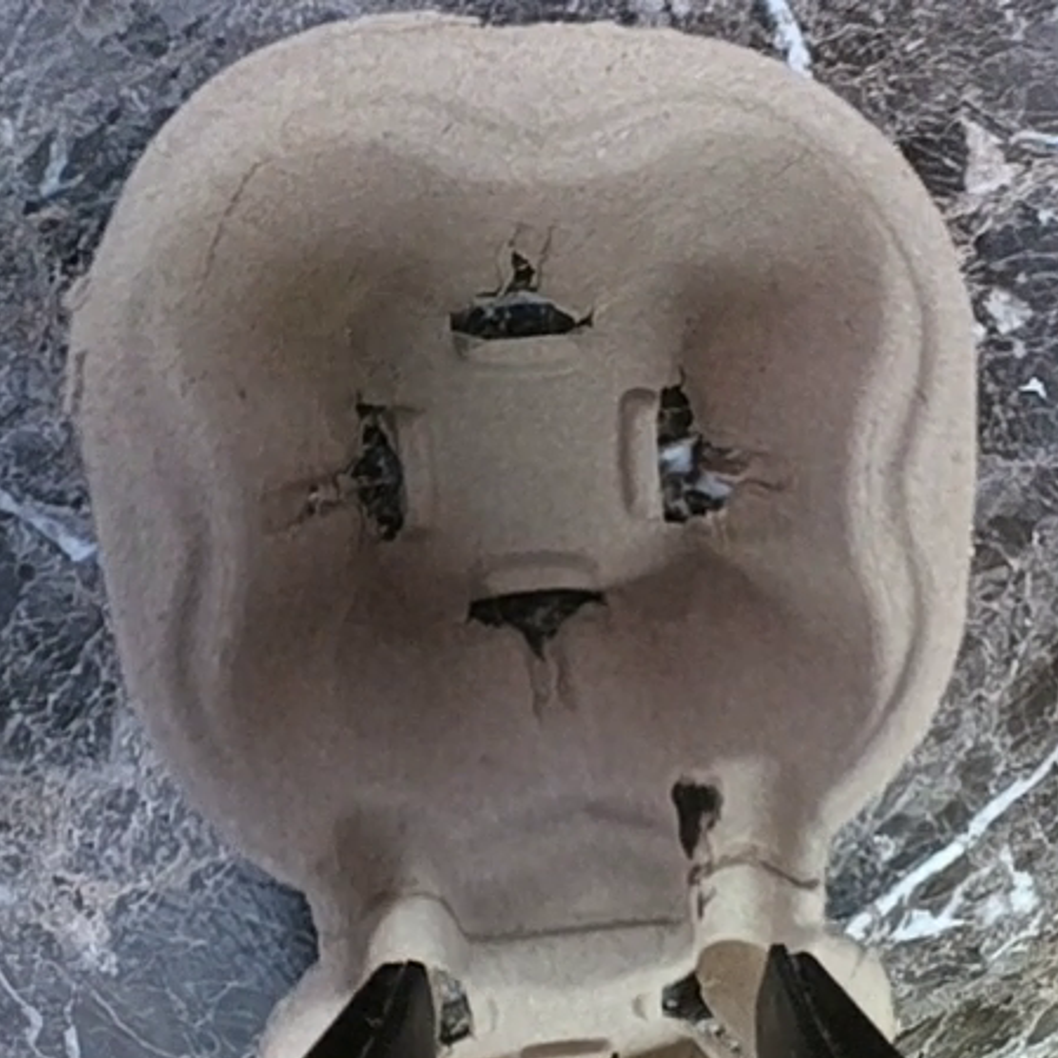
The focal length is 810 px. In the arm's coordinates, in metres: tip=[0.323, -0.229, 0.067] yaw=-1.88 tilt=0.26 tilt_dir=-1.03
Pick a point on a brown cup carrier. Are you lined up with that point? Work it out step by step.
Brown cup carrier: at (521, 387)
Going straight down, the gripper lands at: (588, 963)
Gap right in the image ≈ -0.001 m
Gap up in the image ≈ 0.073 m
Image right, in the arm's axes = (cos(yaw), sin(yaw)) = (cos(-1.88), sin(-1.88)) = (-0.304, -0.953)
Image up, in the arm's axes = (-sin(yaw), cos(yaw)) = (0.953, -0.304)
Move = gap right × image right + gap up × image up = -0.001 × (-0.304, -0.953) + 0.073 × (0.953, -0.304) = (0.070, -0.021) m
New position = tip + move = (0.323, -0.229) + (0.070, -0.021) = (0.393, -0.250) m
Length of the move = √(0.070² + (-0.021)²) = 0.073 m
Lined up (within 0.02 m)? 0.073 ≥ 0.02, so no
